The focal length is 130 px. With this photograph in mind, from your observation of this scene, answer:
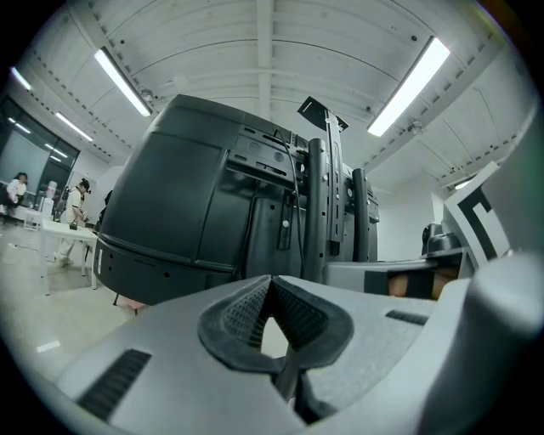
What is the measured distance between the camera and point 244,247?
1.018 feet

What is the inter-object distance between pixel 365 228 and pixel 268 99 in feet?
5.555

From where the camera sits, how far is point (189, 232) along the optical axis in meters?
0.268

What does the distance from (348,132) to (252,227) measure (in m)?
2.200

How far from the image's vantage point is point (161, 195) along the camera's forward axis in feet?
0.840

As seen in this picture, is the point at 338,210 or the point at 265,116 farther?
the point at 265,116

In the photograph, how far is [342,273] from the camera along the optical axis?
0.101 metres

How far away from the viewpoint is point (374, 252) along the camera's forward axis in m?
0.586

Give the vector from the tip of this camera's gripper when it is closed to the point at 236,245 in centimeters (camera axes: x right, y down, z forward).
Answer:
(-9.3, 2.1, 20.0)

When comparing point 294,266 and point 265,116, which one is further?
point 265,116

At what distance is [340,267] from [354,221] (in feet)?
1.157

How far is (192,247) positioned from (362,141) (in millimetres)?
2524

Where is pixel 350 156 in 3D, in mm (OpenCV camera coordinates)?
(1509, -1133, 2093)

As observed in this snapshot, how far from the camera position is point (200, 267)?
25.9 centimetres

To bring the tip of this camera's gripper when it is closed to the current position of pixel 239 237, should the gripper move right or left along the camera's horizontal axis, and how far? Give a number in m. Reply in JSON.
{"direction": "left", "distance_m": 0.088}

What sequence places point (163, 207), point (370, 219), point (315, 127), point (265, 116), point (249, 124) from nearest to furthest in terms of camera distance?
point (163, 207), point (249, 124), point (370, 219), point (265, 116), point (315, 127)

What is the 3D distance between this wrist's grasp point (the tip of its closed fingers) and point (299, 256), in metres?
0.251

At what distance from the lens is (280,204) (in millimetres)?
350

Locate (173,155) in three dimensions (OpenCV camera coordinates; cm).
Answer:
(-26.4, -16.5, 28.2)

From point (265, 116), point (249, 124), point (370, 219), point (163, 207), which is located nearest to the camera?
point (163, 207)

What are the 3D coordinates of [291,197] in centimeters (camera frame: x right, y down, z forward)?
(5.6, -5.3, 35.6)

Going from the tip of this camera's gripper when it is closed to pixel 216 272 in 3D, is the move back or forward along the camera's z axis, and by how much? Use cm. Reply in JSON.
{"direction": "forward", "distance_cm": 15.9}

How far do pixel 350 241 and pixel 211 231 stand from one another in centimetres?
51.4

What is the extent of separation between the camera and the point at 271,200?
1.120 feet

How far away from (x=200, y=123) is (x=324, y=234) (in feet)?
1.594

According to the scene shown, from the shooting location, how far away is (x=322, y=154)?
0.311 meters

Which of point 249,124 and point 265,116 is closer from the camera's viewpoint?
point 249,124
